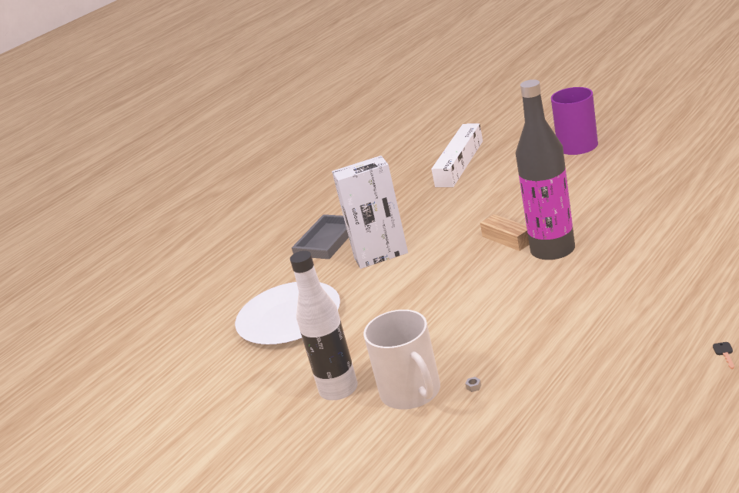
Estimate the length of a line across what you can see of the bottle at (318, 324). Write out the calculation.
Real span ≈ 5.7 cm
Edges: (300, 330), (339, 319)
Apparent span = √((339 − 300)² + (330 − 319)²) = 41 px
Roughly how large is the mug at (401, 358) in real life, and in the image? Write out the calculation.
Real span ≈ 14.1 cm
Edges: (390, 311), (414, 407)
Apparent span = √((414 − 390)² + (407 − 311)²) = 99 px
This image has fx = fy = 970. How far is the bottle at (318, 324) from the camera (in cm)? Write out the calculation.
Depth = focal length × real span / apparent span = 970 × 5.7 / 41 = 134.9 cm
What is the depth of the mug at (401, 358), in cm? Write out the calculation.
Depth = focal length × real span / apparent span = 970 × 14.1 / 99 = 138.2 cm
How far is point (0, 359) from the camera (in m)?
1.728
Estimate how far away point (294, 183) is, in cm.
209.8
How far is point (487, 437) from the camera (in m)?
1.290
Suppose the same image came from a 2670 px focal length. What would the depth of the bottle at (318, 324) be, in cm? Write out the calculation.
Depth = focal length × real span / apparent span = 2670 × 5.7 / 41 = 371.2 cm
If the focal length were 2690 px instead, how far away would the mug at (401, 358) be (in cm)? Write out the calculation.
Depth = focal length × real span / apparent span = 2690 × 14.1 / 99 = 383.1 cm
